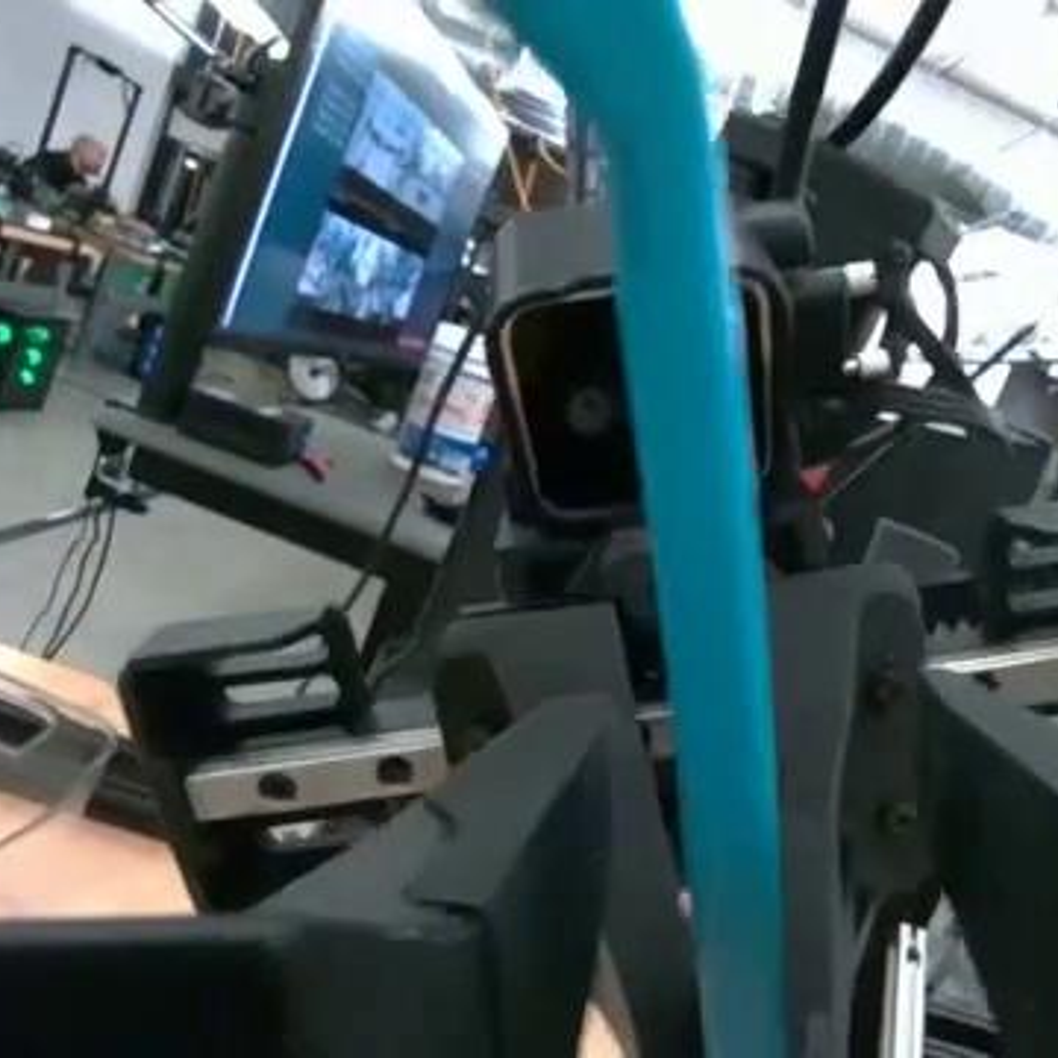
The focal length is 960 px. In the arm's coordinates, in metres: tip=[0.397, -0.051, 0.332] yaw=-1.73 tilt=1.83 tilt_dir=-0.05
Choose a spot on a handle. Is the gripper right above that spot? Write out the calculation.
Handle: at (703, 530)
Going straight down, the gripper lands at: (667, 910)
Gap right in the image ≈ -0.015 m (measured in the arm's xy plane; from this camera angle, the point appears right of the landing spot)
Gap up in the image ≈ -0.036 m (measured in the arm's xy plane; from this camera angle, the point appears above the landing spot)
Image right, in the arm's axes = (cos(yaw), sin(yaw)) = (cos(-1.73), sin(-1.73)) = (-0.159, -0.987)
Image up, in the arm's axes = (-sin(yaw), cos(yaw)) = (0.987, -0.159)
Move = gap right × image right + gap up × image up = -0.015 × (-0.159, -0.987) + (-0.036) × (0.987, -0.159) = (-0.033, 0.021) m
New position = tip + move = (0.397, -0.051) + (-0.033, 0.021) = (0.364, -0.030) m
Length of the move = √((-0.033)² + 0.021²) = 0.039 m
Lined up (within 0.02 m)? 0.039 ≥ 0.02, so no
